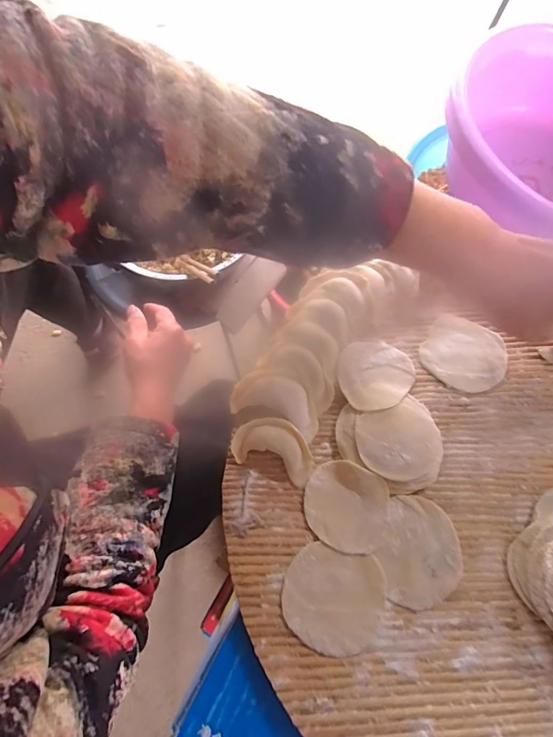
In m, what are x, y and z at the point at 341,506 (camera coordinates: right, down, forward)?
(0.043, 0.091, 0.257)

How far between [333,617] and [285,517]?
0.06 meters

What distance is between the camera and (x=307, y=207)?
0.657 ft

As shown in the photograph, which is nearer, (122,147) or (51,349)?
(122,147)

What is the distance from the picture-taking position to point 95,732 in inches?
9.25

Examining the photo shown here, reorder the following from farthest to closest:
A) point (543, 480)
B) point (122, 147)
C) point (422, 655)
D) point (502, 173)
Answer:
1. point (502, 173)
2. point (543, 480)
3. point (422, 655)
4. point (122, 147)

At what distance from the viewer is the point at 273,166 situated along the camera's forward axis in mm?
189

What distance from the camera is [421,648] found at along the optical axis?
233mm

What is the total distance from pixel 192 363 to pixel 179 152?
85.5 cm

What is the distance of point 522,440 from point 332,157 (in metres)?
0.23

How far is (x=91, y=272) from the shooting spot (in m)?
0.61

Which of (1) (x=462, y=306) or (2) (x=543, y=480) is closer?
(2) (x=543, y=480)

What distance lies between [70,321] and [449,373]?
0.79 meters

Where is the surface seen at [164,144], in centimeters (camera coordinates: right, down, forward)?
(-5.1, -10.2, 17.8)

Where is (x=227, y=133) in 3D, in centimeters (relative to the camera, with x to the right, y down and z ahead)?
(-2.3, -10.9, 18.2)

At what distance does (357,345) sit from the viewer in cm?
29.8

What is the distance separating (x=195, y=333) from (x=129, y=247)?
2.667 ft

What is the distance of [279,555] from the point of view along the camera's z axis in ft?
0.82

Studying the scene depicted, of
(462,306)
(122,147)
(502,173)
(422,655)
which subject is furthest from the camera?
(502,173)

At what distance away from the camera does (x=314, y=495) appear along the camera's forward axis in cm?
26.0

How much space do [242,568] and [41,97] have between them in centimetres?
26.0

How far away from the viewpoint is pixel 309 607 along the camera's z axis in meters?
0.24
